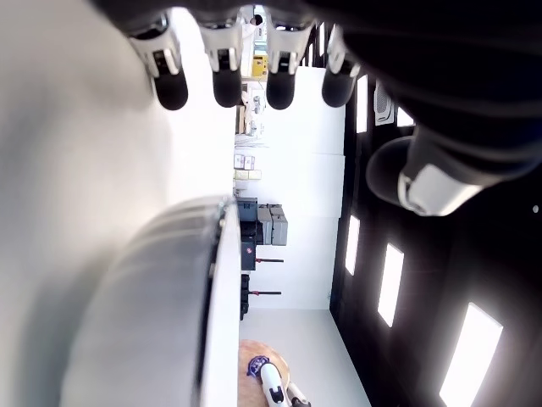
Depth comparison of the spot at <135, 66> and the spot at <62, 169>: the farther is the spot at <135, 66>.
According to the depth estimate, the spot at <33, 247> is 62 mm from the camera.
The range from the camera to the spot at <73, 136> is 75 mm.
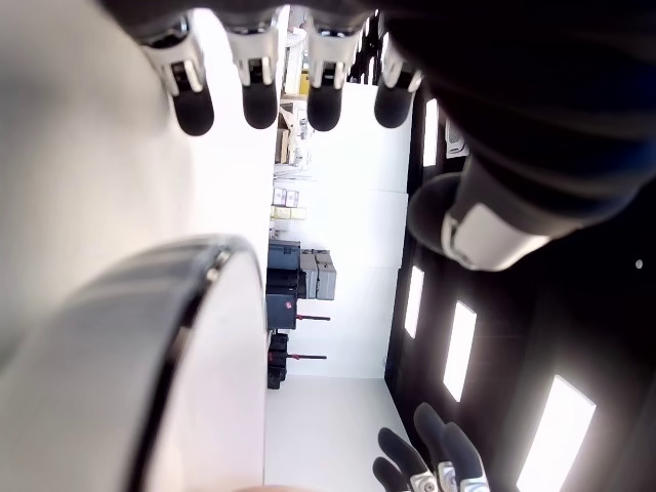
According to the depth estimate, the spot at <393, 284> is 3762 mm from the camera.
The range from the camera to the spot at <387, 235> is 3688 mm.
